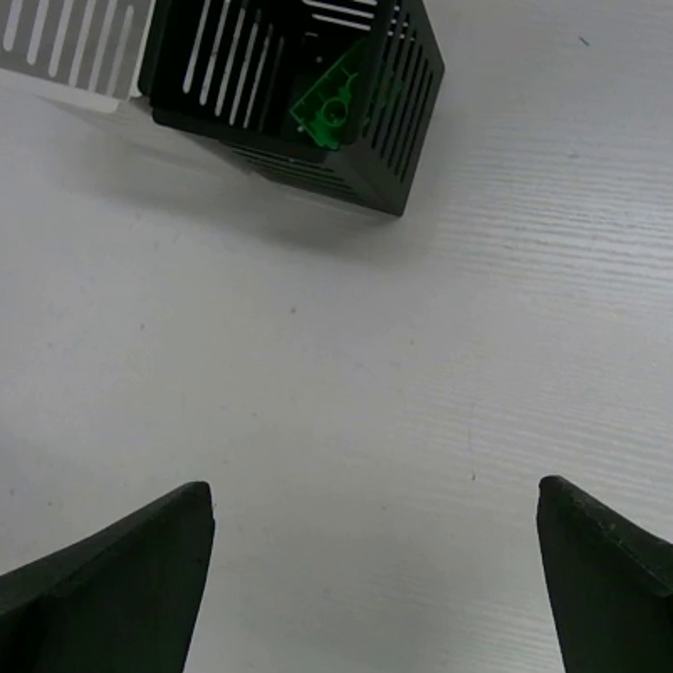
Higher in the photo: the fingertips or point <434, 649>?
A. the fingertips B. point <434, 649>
A. the fingertips
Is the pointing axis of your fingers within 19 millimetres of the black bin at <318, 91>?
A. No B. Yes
A. No
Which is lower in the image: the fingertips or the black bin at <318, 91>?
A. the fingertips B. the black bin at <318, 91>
A. the fingertips
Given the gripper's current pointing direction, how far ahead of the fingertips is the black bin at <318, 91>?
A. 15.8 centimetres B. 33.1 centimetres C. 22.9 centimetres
C. 22.9 centimetres
